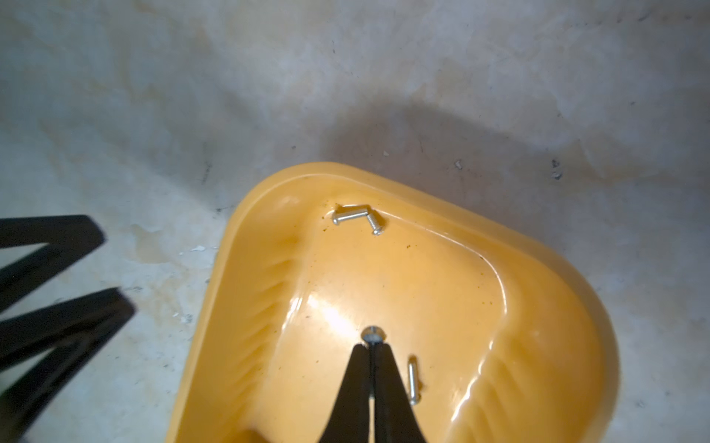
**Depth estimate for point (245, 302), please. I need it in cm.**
13.2 centimetres

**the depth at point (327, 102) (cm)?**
16.1 centimetres

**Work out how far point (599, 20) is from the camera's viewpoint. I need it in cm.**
13.2 centimetres

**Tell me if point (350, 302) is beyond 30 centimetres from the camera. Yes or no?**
No

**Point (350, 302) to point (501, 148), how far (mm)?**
127 millimetres

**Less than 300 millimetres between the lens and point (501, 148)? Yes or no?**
Yes

